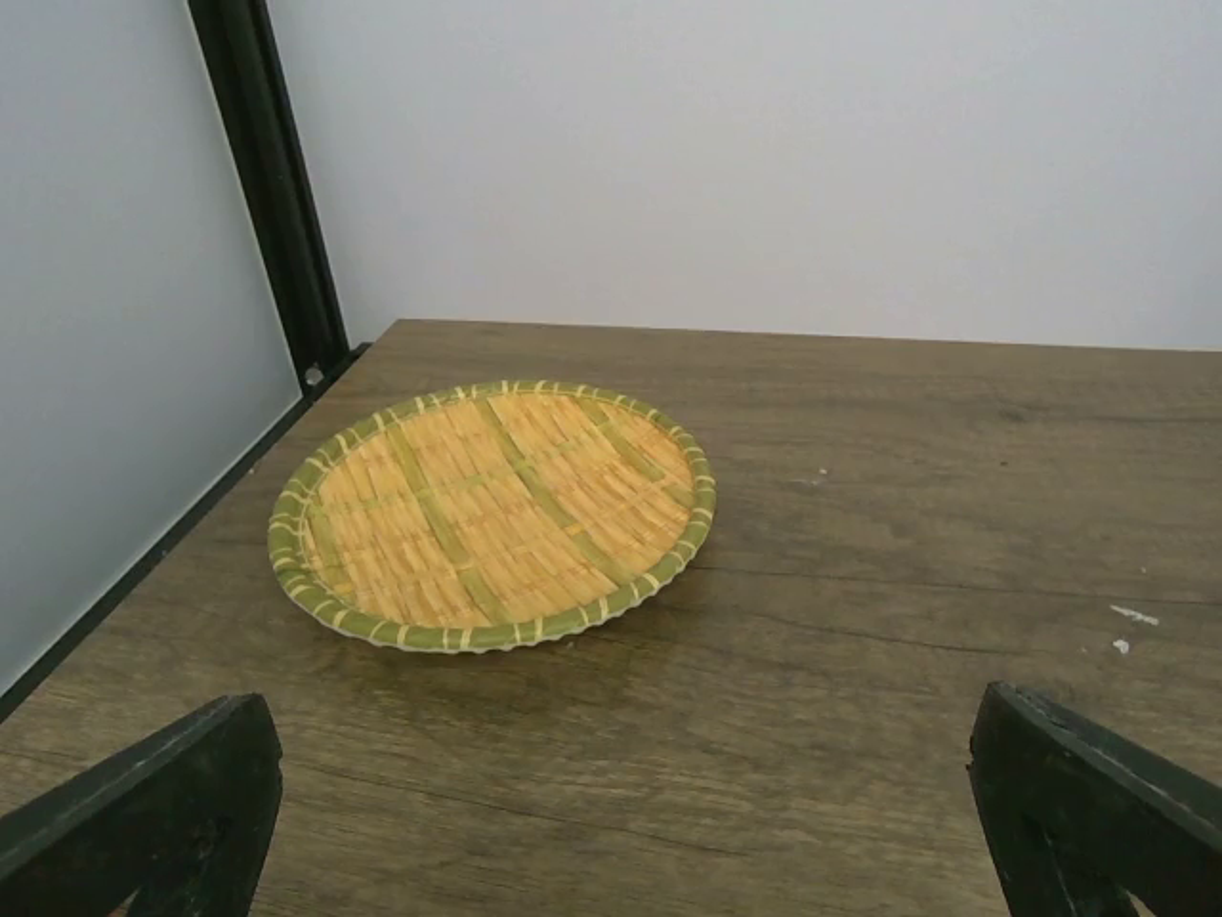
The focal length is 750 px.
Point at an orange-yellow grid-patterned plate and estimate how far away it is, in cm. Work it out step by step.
Pixel: (493, 511)
Opposite edges: (268, 543), (715, 490)
Apparent span = √((715 − 268)² + (543 − 490)²) = 450 px
Real span ≈ 17.3 cm
Depth = focal length × real span ÷ apparent span = 750 × 17.3 ÷ 450 = 28.8 cm
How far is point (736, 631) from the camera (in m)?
0.269
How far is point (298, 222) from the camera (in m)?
0.470
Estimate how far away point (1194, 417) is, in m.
0.382
